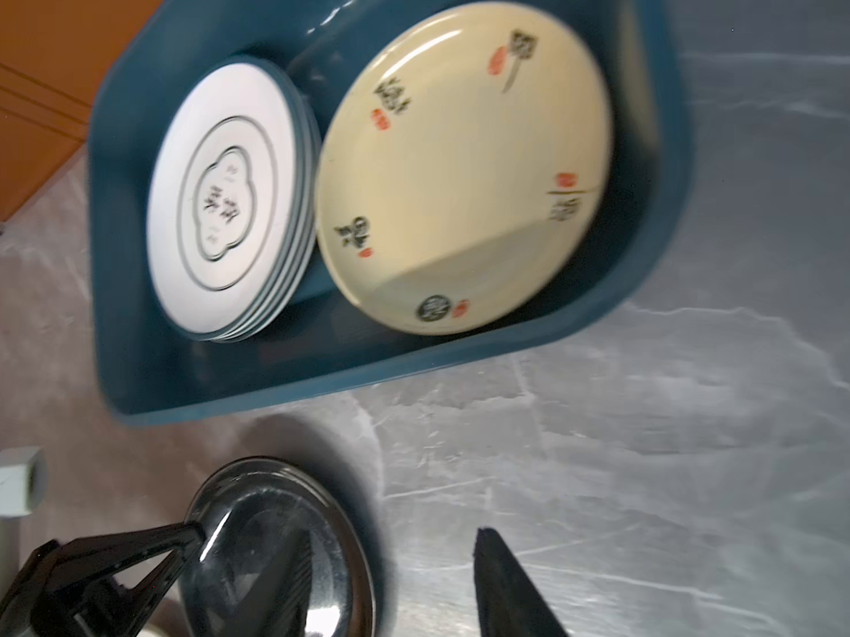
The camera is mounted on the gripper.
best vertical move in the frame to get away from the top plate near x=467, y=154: down
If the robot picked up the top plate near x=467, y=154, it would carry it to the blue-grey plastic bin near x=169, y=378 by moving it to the left in the frame.
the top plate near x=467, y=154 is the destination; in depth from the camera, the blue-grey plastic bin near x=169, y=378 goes closer
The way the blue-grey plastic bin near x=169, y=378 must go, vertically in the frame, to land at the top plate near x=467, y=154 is up.
